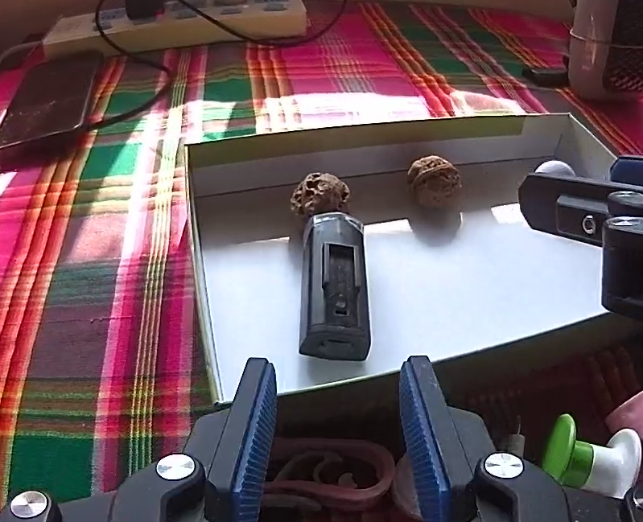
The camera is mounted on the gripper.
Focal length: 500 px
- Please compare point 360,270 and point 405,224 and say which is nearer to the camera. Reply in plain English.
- It looks like point 360,270 is nearer.
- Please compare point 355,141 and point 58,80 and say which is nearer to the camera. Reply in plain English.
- It looks like point 355,141 is nearer.
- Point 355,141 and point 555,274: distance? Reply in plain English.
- It comes to 5.0 inches.
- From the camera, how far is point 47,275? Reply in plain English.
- Close to 8.8 inches.
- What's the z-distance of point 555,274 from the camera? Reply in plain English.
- That's 9.2 inches.
